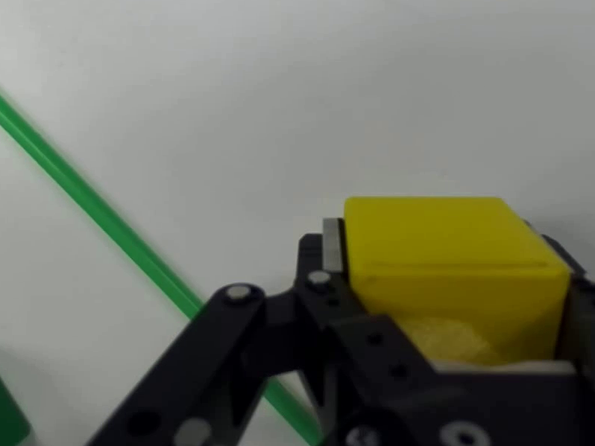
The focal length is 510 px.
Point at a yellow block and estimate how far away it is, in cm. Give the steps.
Pixel: (456, 269)
Endpoints: (350, 281), (568, 281)
Apparent span = 568 - 350 = 218 px
Actual span ~ 5.2 cm
Depth = focal length * actual span / apparent span = 510 * 5.2 / 218 = 12.2 cm
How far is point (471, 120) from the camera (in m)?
0.205
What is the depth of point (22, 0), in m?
0.209
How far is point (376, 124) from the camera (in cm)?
20.7
